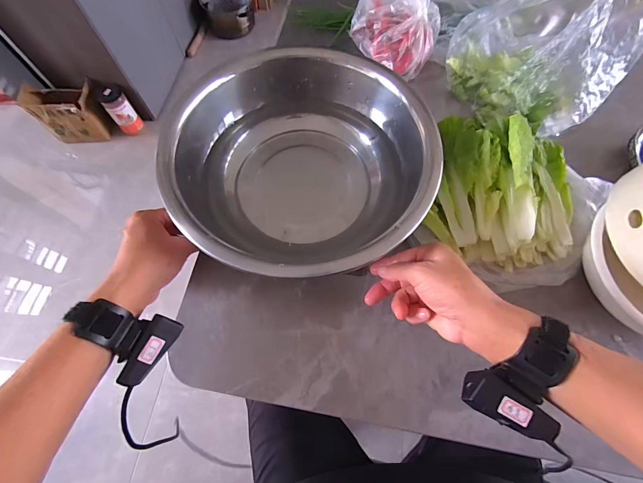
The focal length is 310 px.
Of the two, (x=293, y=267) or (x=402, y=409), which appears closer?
(x=293, y=267)

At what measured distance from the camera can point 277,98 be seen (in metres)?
0.460

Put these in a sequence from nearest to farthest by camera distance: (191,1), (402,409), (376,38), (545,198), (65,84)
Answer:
1. (402,409)
2. (545,198)
3. (376,38)
4. (65,84)
5. (191,1)

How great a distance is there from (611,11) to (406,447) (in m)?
1.100

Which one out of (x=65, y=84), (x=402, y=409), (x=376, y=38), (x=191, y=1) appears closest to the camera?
(x=402, y=409)

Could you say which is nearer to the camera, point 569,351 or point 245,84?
point 569,351

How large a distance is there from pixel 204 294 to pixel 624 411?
1.360ft

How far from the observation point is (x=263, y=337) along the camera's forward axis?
0.379 metres

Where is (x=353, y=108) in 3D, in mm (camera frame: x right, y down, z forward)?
(47, -194, 456)

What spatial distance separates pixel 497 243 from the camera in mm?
382

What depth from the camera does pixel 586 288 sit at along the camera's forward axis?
391mm

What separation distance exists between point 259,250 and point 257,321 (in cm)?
8.9

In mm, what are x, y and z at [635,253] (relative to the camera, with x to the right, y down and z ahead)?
(336, 13, 334)

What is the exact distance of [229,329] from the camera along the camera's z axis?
381mm

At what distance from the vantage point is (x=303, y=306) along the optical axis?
393 mm

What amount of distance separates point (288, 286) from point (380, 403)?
0.173 m

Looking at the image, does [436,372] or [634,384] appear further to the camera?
[436,372]

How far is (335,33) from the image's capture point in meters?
0.569

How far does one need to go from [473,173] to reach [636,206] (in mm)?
163

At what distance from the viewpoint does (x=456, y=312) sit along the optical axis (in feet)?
0.947

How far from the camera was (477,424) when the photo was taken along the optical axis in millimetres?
344

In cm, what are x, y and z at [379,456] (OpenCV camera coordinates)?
(18.1, 67.3, 97.9)

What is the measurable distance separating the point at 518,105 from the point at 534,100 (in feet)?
0.073
